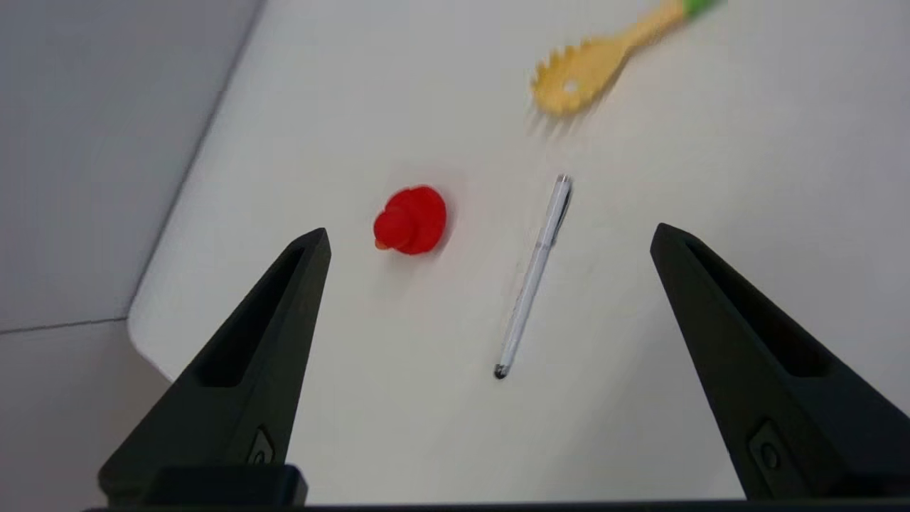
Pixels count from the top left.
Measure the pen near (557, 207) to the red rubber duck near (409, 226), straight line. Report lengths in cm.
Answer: About 9.7 cm.
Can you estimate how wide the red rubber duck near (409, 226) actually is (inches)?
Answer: About 1.9 in.
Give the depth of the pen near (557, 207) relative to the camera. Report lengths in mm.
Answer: About 296 mm.
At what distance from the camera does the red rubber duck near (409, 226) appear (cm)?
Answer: About 30.0 cm.
